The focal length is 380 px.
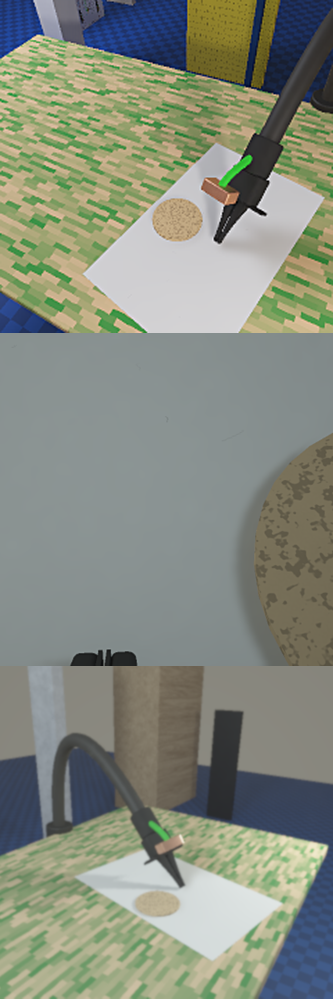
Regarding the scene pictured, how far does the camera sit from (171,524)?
12.2 centimetres

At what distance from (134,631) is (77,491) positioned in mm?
53

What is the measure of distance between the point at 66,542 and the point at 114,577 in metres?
0.02

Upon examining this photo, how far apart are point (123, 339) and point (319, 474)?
4.36 inches

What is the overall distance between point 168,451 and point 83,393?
0.05 metres

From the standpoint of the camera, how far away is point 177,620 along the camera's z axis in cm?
10.6

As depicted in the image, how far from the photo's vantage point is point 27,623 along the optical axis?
0.11m

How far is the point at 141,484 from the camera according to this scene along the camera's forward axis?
13.2cm

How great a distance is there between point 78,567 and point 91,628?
0.77 inches

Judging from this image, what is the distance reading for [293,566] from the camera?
107mm

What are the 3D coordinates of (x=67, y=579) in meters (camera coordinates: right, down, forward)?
(-0.031, 0.025, 0.116)

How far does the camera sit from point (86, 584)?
11.5cm

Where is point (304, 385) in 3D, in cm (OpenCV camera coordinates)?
(5.2, -4.3, 14.8)

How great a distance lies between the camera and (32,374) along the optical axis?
0.17 metres

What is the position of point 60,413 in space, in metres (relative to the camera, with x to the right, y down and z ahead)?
(-0.044, -0.035, 0.156)

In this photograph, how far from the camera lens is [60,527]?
126mm

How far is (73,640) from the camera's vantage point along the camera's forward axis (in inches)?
4.17
